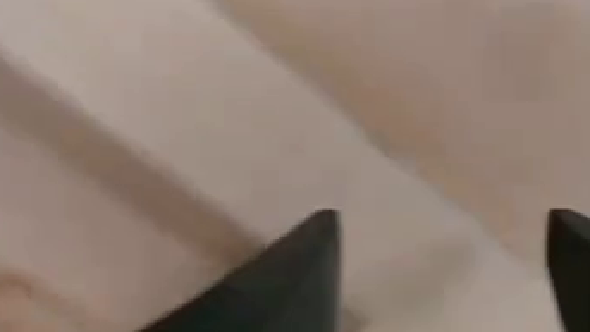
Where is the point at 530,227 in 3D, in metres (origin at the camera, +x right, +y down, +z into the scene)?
(0.053, 0.014, 0.119)

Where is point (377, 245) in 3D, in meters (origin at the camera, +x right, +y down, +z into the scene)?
(0.019, 0.018, 0.127)

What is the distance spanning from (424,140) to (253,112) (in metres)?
0.036

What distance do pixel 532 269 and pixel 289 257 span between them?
0.068 meters

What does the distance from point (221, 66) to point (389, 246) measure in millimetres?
54

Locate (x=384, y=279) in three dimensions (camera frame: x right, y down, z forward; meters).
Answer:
(0.021, 0.027, 0.131)

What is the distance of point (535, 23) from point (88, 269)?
0.115 meters

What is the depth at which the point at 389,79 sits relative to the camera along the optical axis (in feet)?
0.364

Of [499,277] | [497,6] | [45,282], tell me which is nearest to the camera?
[497,6]

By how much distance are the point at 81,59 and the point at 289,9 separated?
0.044 meters

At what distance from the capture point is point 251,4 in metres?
0.110

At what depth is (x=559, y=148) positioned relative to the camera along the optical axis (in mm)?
110

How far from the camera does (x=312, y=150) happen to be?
12.0 cm

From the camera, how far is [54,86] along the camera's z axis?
12.4 cm

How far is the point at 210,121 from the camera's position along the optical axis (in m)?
0.121

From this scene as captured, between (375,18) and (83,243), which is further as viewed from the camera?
(83,243)

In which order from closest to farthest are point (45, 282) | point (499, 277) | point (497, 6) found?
point (497, 6) < point (499, 277) < point (45, 282)

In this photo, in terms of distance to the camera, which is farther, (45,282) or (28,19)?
(45,282)

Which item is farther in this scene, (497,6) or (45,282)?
(45,282)

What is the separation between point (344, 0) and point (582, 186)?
0.064 meters

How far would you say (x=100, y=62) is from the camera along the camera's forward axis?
0.394ft

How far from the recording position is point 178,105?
12.1 cm

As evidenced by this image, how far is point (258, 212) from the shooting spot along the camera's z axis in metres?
0.128
